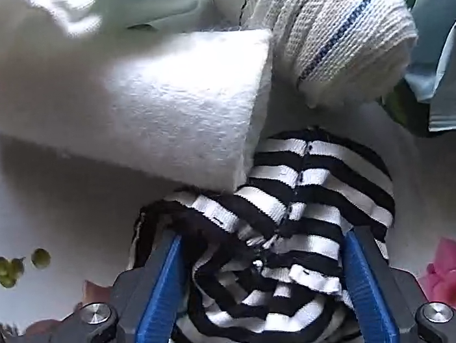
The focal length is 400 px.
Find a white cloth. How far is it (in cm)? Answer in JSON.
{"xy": [176, 107], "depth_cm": 10.4}
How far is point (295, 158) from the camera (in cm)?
11.9
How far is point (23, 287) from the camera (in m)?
0.118
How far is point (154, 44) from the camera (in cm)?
10.8
